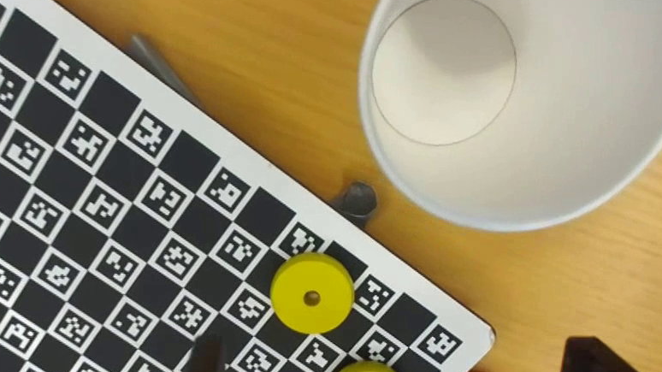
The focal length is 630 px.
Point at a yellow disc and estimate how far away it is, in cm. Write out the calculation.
Location: (310, 286)
Edge pixels: (270, 293), (353, 293)
Apparent size = 353 - 270 = 83 px
Real size ≈ 3.6 cm
Depth = focal length * real size / apparent size = 630 * 3.6 / 83 = 27.3 cm
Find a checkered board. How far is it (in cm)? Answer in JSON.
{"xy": [32, 226], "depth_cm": 28.3}
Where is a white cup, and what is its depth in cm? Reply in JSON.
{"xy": [527, 67], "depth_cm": 25.4}
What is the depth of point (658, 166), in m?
0.28
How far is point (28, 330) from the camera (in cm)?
30.2
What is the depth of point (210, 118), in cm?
26.1
